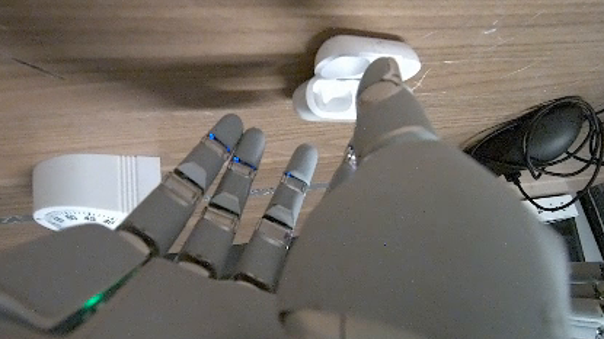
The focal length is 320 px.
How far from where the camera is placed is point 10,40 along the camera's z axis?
5.09 inches

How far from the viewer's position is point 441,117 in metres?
0.287

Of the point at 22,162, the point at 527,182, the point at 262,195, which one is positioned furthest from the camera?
the point at 527,182

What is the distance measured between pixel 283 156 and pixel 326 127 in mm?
50

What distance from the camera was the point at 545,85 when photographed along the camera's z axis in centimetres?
27.6

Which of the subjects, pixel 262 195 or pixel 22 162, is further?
pixel 262 195

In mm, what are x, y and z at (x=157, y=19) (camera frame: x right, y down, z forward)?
(-62, -58, 140)

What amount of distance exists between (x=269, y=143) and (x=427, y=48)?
0.120 meters

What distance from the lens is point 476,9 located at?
0.600 feet

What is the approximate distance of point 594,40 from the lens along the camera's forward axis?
23.5cm

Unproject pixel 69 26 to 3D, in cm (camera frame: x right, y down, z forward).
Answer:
(-9.7, -5.4, 13.1)

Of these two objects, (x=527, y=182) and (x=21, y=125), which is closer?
(x=21, y=125)

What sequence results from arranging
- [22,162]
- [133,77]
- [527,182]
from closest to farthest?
[133,77] < [22,162] < [527,182]

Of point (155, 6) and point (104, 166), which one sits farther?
point (104, 166)

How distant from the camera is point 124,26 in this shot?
138 millimetres

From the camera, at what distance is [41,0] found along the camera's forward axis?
0.119 meters

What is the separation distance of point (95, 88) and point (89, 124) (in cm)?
3.5

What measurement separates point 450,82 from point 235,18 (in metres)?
0.158

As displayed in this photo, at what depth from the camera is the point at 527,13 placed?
0.196m

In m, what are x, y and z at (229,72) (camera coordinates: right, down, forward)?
(-0.040, -0.048, 0.178)

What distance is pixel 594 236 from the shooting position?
191.2cm

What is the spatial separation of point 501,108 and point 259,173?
0.694 ft

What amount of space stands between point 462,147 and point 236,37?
0.285 meters
